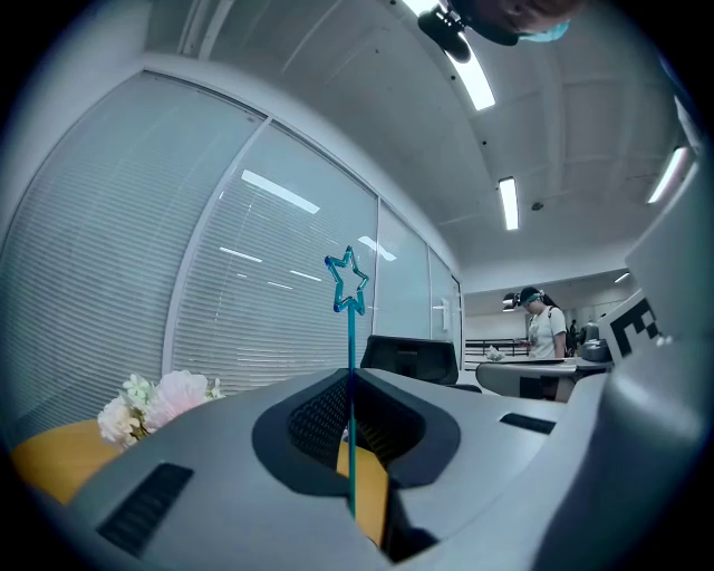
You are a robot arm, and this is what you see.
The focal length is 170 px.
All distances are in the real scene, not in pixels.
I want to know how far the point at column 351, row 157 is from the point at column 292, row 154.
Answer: around 0.67 m
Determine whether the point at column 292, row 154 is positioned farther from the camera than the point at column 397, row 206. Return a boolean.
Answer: false
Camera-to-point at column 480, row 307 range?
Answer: around 4.49 m
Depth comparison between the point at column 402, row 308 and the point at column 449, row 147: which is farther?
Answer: the point at column 449, row 147
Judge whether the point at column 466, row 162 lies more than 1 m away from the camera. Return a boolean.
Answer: true
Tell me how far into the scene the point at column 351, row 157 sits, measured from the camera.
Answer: around 1.35 m
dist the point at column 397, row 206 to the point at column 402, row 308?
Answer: around 1.14 m
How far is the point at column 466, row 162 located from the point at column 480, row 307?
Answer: around 4.18 m
